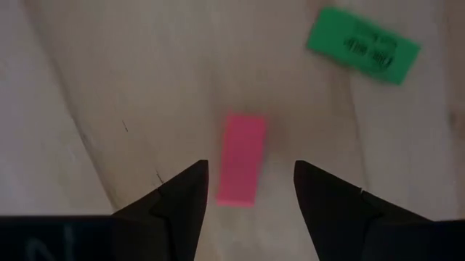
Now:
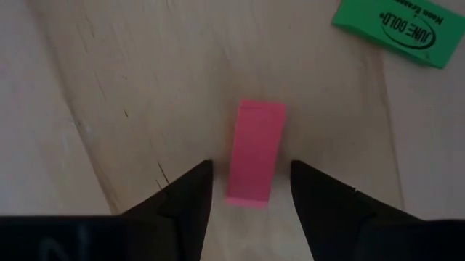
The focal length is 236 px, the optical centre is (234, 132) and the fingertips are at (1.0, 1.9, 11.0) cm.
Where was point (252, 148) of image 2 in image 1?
[239, 153]
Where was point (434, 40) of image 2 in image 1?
[391, 61]
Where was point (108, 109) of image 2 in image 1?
[110, 124]
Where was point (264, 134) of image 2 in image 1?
[249, 141]
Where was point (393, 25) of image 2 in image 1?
[356, 49]
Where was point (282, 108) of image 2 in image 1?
[264, 119]
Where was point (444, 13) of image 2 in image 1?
[398, 39]
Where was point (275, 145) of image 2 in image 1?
[259, 150]
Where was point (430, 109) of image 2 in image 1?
[392, 116]
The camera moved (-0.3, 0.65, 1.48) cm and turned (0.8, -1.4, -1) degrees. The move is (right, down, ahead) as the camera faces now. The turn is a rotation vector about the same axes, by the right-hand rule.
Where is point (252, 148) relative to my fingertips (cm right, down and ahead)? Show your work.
Same point in image 1: (239, 153)
Lens distortion: small
With the camera's turn undone = (239, 153) rotated by (-0.8, 1.4, 1) degrees = (244, 156)
Shift in x = 244 - 252 = -8 px, too small to triangulate
Depth ≈ 10.1 cm
Right of the camera = (x - centre x) * depth / focal length = (252 - 234) * 10.1 / 236 = 0.8 cm
Down from the camera = (y - centre y) * depth / focal length = (148 - 132) * 10.1 / 236 = 0.7 cm
Offset = (right, down, depth) - fingertips = (0.8, 0.7, 10.1) - (1.0, 1.9, 11.0) = (-0.2, -1.2, -0.9) cm
Is that point where the fingertips would close? maybe
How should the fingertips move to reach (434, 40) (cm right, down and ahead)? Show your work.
Same point in image 1: (391, 61)
Lens distortion: small
With the camera's turn undone = (391, 61) rotated by (-0.8, 1.4, 1) degrees = (400, 66)
Shift in x = 400 - 434 = -34 px
Pixels from centre = 400 - 234 = 166 px
Depth = (focal length * move right - pixels from centre * move ahead) / shift = (236 * (-0.3) - 166 * 1.48) / (-34) = (-70.8 - 245.68) / (-34) = -316.48 / (-34) = 9.3 cm
Right of the camera = (x - centre x) * depth / focal length = (434 - 234) * 9.3 / 236 = 7.9 cm
Down from the camera = (y - centre y) * depth / focal length = (40 - 132) * 9.3 / 236 = -3.6 cm
Offset = (right, down, depth) - fingertips = (7.9, -3.6, 9.3) - (1.0, 1.9, 11.0) = (6.9, -5.5, -1.7) cm
Is that point where the fingertips would close? no
